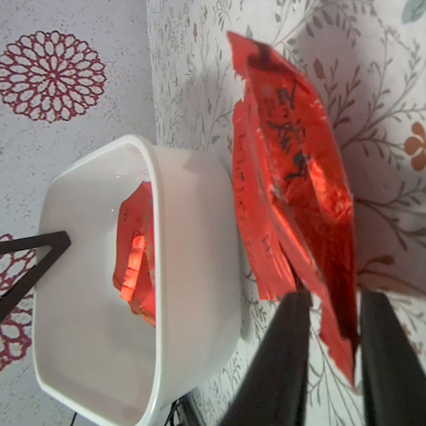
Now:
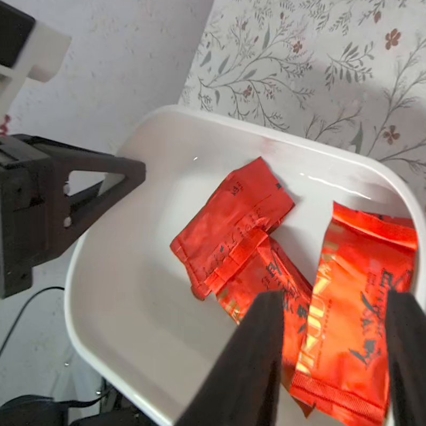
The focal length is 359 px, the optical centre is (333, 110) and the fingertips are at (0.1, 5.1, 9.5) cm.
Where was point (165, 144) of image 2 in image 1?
[76, 208]
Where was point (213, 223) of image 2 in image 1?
[123, 250]
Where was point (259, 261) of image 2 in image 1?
[144, 258]
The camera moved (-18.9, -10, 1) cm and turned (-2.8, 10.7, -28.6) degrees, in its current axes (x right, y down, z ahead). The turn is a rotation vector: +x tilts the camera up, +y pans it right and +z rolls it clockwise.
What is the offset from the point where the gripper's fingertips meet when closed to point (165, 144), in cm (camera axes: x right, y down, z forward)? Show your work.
Same point in image 1: (76, 208)
Lens distortion: small
Corrected for the turn = (76, 208) rotated by (2.8, -10.7, 28.6) degrees = (-55, 29)
Parallax in x = -55 - 165 = -220 px
Pixels from centre = -55 - 333 = -388 px
Depth = (focal length * move right - pixels from centre * move ahead) / parallax = (359 * (-18.9) - (-388) * 1) / (-220) = (-6785.1 - (-388)) / (-220) = -6397.1 / (-220) = 29.1 cm
Right of the camera: about -13.7 cm
Down from the camera: about 2.5 cm
From the fingertips = (right, down, depth) - fingertips = (-13.7, 2.5, 29.1) - (0.1, 5.1, 9.5) = (-13.8, -2.6, 19.6) cm
Is that point where the fingertips would close? no
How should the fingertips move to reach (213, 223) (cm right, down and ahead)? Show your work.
Same point in image 1: (123, 250)
Lens distortion: small
Corrected for the turn = (123, 250) rotated by (2.8, -10.7, 28.6) degrees = (-20, 99)
Parallax in x = -20 - 213 = -233 px
Pixels from centre = -20 - 333 = -353 px
Depth = (focal length * move right - pixels from centre * move ahead) / parallax = (359 * (-18.9) - (-353) * 1) / (-233) = (-6785.1 - (-353)) / (-233) = -6432.1 / (-233) = 27.6 cm
Right of the camera: about -9.2 cm
Down from the camera: about 8.1 cm
From the fingertips = (right, down, depth) - fingertips = (-9.2, 8.1, 27.6) - (0.1, 5.1, 9.5) = (-9.3, 3.0, 18.1) cm
Is that point where the fingertips would close? no
